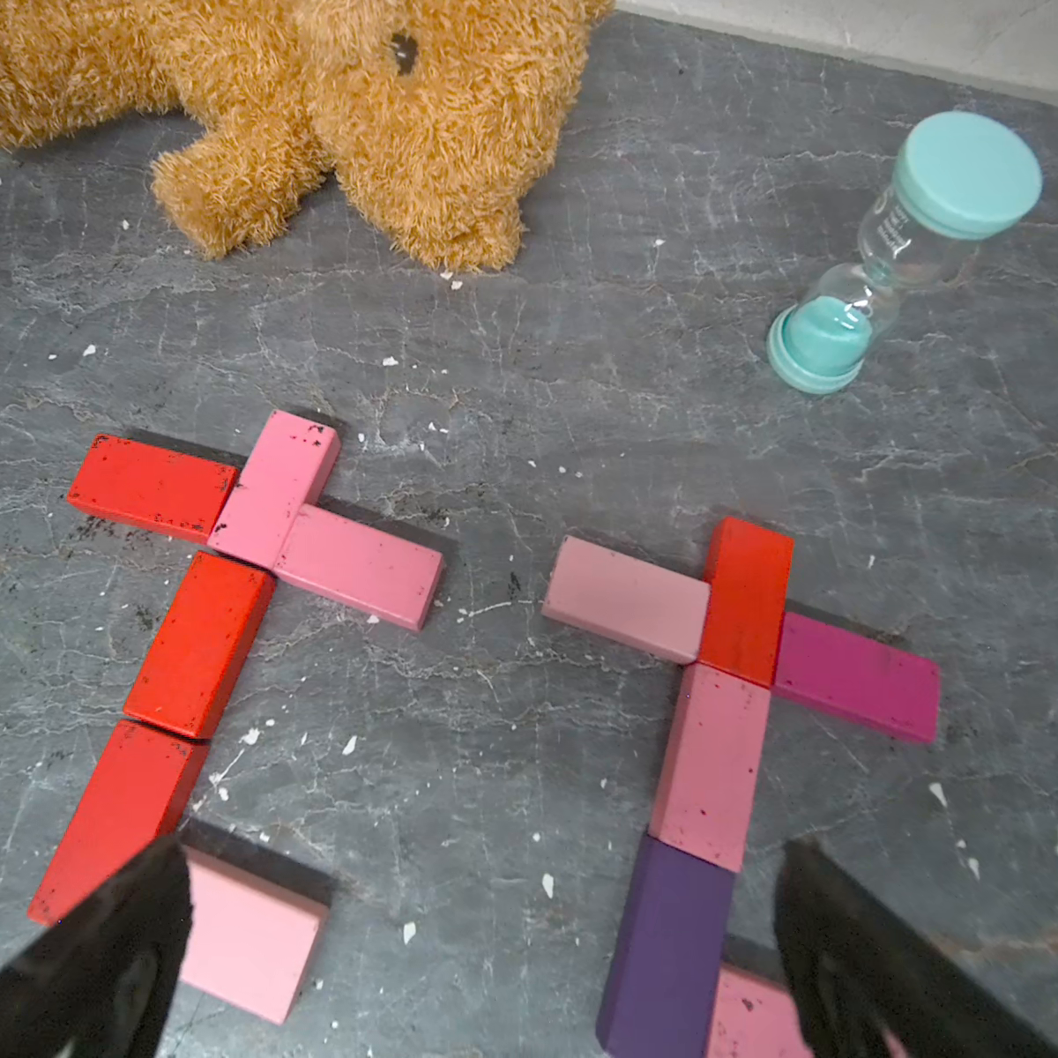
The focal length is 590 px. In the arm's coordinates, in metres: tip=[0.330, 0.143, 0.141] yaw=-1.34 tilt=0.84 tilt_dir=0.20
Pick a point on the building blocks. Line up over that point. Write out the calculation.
Building blocks: at (197, 645)
Going straight down, the gripper lands at: (479, 821)
Gap right in the picture ~ -0.105 m
Gap up in the picture ~ 0.055 m
Picture right, in the arm's axes = (cos(yaw), sin(yaw)) = (cos(-1.34), sin(-1.34)) = (0.229, -0.973)
Picture up, in the arm's axes = (-sin(yaw), cos(yaw)) = (0.973, 0.229)
Move = gap right * picture right + gap up * picture up = -0.105 * (0.229, -0.973) + 0.055 * (0.973, 0.229) = (0.029, 0.115) m
Target = tip + move = (0.330, 0.143) + (0.029, 0.115) = (0.359, 0.258) m
Length of the move = sqrt(0.029**2 + 0.115**2) = 0.119 m
Lined up before the move (within 0.02 m)? 0.119 >= 0.02, so no
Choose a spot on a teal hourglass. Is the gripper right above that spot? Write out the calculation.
Teal hourglass: at (893, 257)
Going straight down, the gripper lands at: (479, 821)
Gap right in the picture ~ 0.147 m
Gap up in the picture ~ 0.180 m
Picture right, in the arm's axes = (cos(yaw), sin(yaw)) = (cos(-1.34), sin(-1.34)) = (0.229, -0.973)
Picture up, in the arm's axes = (-sin(yaw), cos(yaw)) = (0.973, 0.229)
Move = gap right * picture right + gap up * picture up = 0.147 * (0.229, -0.973) + 0.180 * (0.973, 0.229) = (0.209, -0.102) m
Target = tip + move = (0.330, 0.143) + (0.209, -0.102) = (0.539, 0.041) m
Length of the move = sqrt(0.209**2 + (-0.102)**2) = 0.233 m
Lined up (within 0.02 m)? 0.233 >= 0.02, so no
